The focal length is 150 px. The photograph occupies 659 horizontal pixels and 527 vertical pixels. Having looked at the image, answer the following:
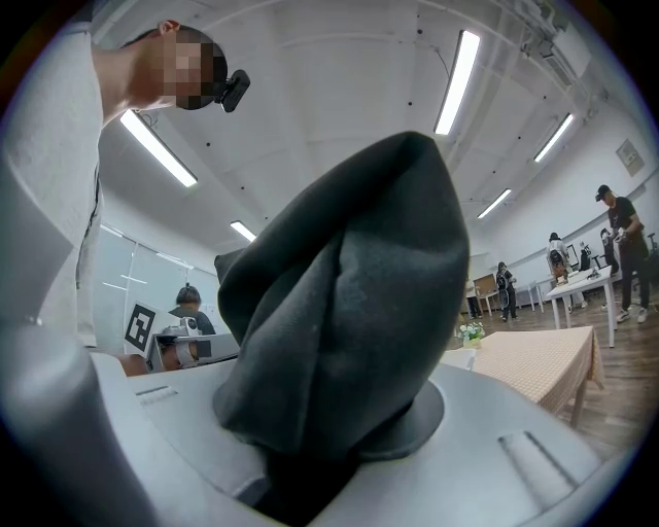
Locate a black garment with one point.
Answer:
[340, 310]

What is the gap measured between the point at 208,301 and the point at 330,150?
145.10 inches

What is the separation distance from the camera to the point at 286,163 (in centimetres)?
233.1

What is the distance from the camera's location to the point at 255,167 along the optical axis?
225.4cm

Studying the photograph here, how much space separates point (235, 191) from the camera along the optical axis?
8.400ft

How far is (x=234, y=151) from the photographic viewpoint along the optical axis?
1.864m

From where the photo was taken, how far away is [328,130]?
1.900 metres

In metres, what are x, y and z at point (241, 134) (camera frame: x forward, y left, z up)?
(1.652, 1.262, 1.885)

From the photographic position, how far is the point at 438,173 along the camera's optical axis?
9.2 cm

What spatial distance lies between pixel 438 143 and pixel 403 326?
3.400 meters

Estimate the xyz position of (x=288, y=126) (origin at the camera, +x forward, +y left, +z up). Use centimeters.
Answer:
(173.2, 58.1, 198.7)

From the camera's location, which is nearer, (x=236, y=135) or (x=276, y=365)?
(x=276, y=365)

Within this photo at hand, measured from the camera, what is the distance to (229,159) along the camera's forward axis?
76.41 inches

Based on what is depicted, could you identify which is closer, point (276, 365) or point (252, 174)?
point (276, 365)

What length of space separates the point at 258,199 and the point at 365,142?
7.536 ft

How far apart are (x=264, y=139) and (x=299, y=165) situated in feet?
2.424

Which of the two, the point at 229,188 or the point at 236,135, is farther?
the point at 229,188

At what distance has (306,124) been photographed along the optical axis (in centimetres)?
175.9
